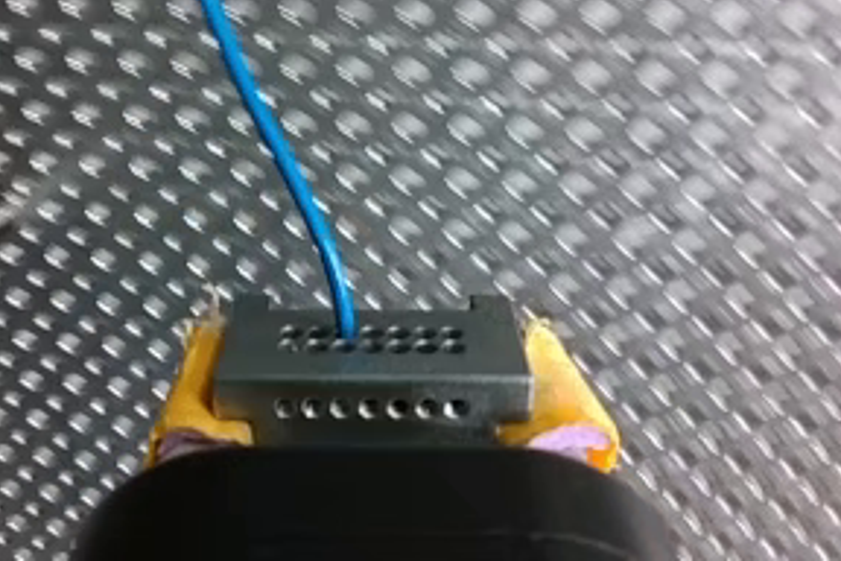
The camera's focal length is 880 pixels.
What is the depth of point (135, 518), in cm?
7.9
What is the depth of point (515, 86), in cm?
29.7
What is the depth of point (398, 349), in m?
0.119
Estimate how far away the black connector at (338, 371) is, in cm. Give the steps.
Physical size ≈ 4.0 cm
Edge pixels: (214, 371), (527, 371)
Apparent size = 527 - 214 = 313 px
Depth = focal length × physical size / apparent size = 880 × 4.0 / 313 = 11.2 cm
